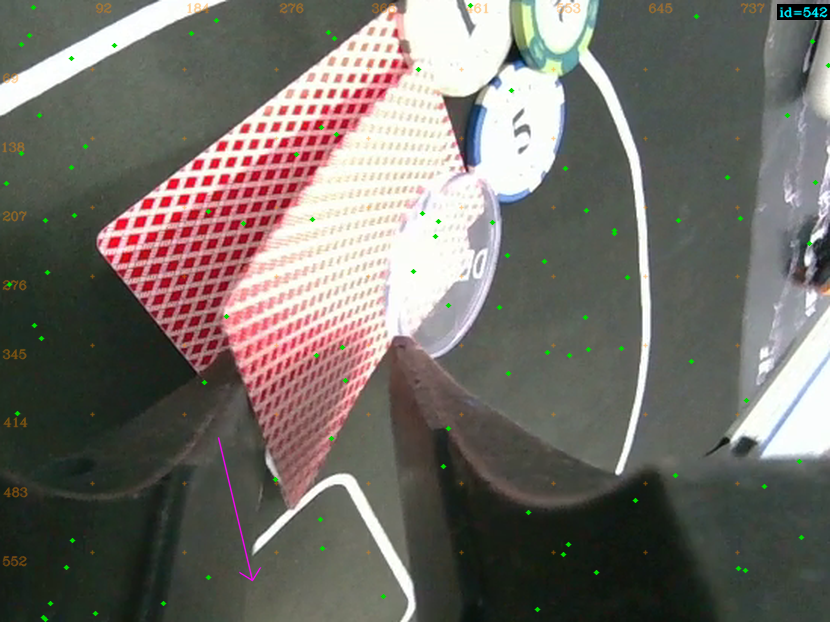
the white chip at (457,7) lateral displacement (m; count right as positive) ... 0.03
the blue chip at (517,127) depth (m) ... 0.18
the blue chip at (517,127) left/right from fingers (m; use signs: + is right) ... 0.05
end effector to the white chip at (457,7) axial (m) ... 0.06
